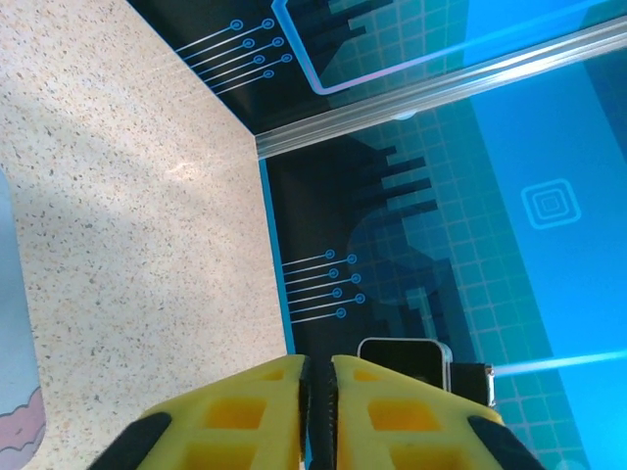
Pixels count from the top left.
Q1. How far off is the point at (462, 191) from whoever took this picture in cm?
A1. 67 cm

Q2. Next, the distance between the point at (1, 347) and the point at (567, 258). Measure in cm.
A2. 69 cm

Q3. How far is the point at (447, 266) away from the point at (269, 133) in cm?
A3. 43 cm

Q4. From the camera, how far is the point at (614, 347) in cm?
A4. 56 cm

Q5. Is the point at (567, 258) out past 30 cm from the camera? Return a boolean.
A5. True

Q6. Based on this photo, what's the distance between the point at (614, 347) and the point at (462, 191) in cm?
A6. 32 cm

